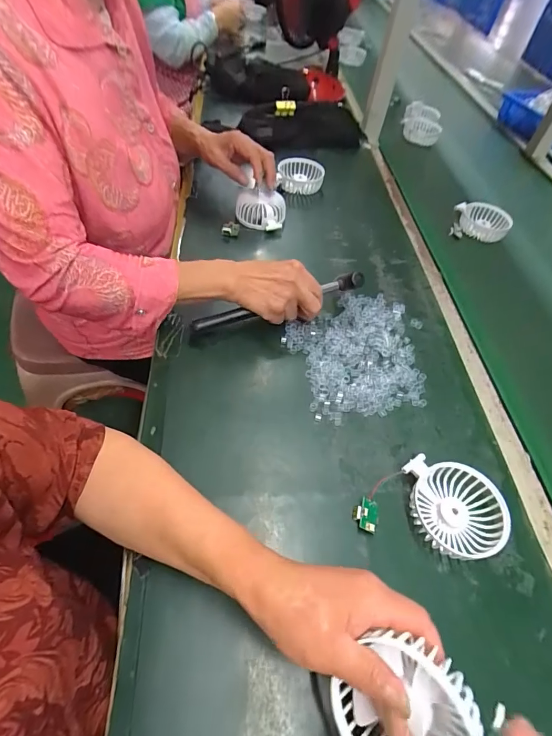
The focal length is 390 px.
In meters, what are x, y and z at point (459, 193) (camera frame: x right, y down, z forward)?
(0.424, -0.403, 0.896)

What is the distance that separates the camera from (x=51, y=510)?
12.95 inches

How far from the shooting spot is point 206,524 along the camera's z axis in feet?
1.010

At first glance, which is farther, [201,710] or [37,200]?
[37,200]

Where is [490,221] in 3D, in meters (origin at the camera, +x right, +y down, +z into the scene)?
(0.390, -0.266, 0.706)

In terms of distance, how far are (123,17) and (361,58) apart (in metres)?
0.966

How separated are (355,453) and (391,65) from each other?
2.401ft

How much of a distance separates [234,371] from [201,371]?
4.1 cm

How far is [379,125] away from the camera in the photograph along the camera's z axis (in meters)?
0.857

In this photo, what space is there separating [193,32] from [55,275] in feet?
3.016

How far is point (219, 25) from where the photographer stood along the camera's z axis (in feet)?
3.404

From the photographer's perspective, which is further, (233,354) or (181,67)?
(181,67)

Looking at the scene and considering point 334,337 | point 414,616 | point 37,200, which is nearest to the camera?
point 414,616

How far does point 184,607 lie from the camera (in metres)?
0.338

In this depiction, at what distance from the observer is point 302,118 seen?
771 millimetres

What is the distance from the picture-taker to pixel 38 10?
38.5cm

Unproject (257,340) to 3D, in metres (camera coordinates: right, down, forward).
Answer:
(-0.025, -0.037, 0.518)

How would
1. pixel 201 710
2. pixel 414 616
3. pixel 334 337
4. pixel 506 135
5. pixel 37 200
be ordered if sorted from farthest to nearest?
pixel 506 135 > pixel 334 337 > pixel 37 200 > pixel 201 710 > pixel 414 616

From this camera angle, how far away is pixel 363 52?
1177mm

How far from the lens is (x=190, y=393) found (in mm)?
475

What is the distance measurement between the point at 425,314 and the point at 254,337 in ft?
0.839

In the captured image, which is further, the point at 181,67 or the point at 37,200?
the point at 181,67

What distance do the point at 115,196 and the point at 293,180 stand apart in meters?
0.348
